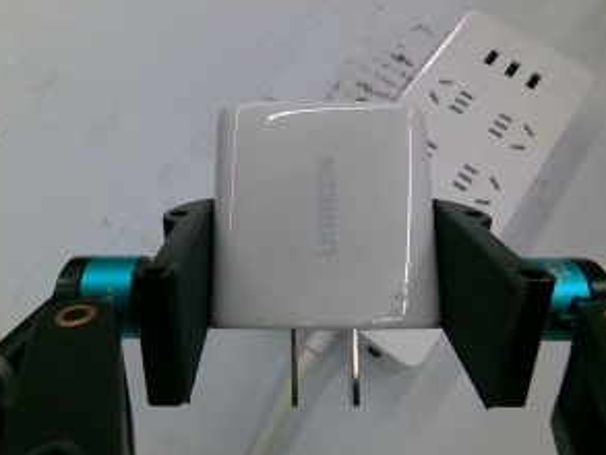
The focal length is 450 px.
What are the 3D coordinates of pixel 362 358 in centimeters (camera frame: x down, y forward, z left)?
(6.8, 23.2, -3.0)

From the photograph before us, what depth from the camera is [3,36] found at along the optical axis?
0.296 m

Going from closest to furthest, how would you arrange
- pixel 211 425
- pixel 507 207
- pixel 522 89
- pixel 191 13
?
pixel 211 425 → pixel 507 207 → pixel 522 89 → pixel 191 13

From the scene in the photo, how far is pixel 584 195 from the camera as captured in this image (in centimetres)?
27.6

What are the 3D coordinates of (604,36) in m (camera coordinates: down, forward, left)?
(-0.135, 0.325, -0.212)

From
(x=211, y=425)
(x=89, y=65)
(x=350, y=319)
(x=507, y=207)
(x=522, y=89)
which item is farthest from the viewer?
(x=89, y=65)

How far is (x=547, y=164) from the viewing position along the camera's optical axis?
0.282 metres

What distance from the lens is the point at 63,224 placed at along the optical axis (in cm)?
24.9

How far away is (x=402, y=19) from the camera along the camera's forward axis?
12.59 inches

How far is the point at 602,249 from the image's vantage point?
26.4cm

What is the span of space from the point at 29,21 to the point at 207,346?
0.850 ft

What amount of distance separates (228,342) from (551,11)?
12.66 inches

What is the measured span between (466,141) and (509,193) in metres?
0.036

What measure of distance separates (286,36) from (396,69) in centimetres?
7.8

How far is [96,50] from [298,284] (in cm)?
27.5

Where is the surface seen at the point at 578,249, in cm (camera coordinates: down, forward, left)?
(1.3, 26.3, -15.7)

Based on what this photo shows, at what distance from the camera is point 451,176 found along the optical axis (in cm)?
24.2

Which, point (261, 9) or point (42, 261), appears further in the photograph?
point (261, 9)

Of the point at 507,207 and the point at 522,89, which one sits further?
the point at 522,89

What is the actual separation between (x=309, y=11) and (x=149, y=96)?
0.420 ft

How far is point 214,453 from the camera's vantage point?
0.211 metres

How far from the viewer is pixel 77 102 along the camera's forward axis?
28.0 cm

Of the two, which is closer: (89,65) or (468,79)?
(468,79)
